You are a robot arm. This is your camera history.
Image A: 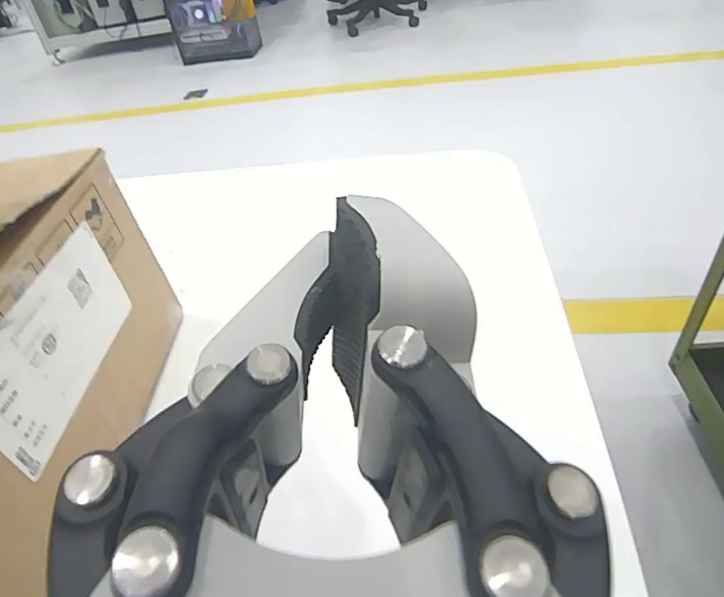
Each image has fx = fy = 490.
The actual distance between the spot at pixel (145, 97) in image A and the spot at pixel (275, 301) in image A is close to 282.6 centimetres.
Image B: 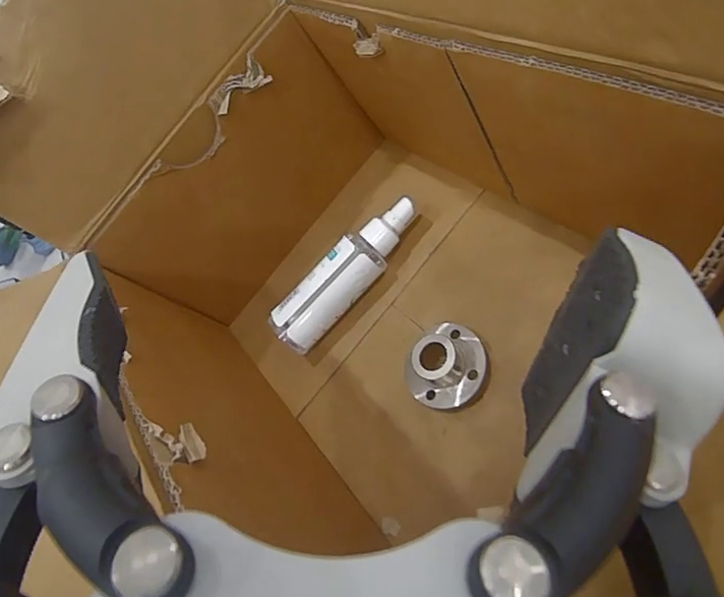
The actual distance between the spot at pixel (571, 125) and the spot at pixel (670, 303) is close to 14.7 centimetres.
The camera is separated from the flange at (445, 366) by 30.1 centimetres.
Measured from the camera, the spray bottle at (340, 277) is 34.6 centimetres away.
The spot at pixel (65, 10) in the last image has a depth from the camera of 25.3 centimetres.
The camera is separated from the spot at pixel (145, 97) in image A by 245.2 centimetres.
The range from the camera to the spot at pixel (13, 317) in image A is 23.3 centimetres.
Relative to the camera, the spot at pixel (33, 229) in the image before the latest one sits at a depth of 24.4 centimetres.
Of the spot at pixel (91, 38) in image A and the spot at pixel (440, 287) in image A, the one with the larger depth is the spot at pixel (91, 38) in image A.
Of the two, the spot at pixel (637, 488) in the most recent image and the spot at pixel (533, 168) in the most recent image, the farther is the spot at pixel (533, 168) in the most recent image.
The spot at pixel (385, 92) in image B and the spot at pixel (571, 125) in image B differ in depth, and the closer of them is the spot at pixel (571, 125) in image B.
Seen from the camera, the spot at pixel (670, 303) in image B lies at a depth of 8.7 centimetres.
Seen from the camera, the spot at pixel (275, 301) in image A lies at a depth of 10.4 centimetres.
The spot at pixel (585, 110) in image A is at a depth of 175.1 centimetres.
